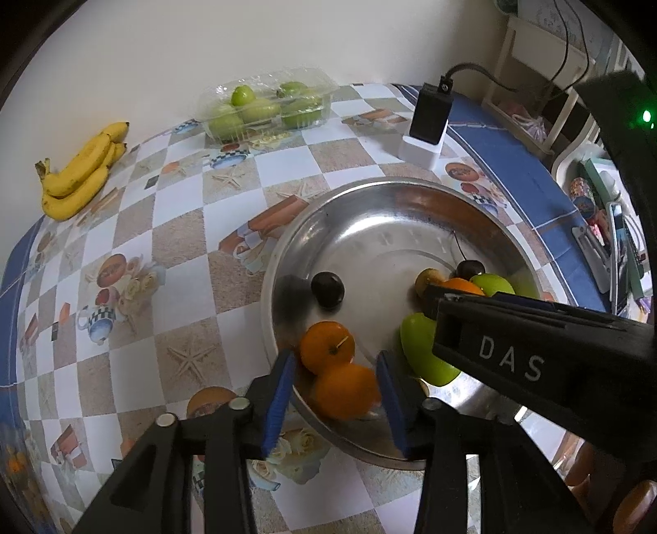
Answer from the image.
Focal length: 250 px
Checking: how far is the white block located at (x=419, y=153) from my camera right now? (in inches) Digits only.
10.5
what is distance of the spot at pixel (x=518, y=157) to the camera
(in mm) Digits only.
322
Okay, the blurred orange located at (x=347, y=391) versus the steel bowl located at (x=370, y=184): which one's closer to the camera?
blurred orange
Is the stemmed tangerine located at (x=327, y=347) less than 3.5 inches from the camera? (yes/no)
No
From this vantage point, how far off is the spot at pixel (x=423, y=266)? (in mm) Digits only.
213
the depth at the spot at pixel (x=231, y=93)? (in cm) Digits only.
31.2
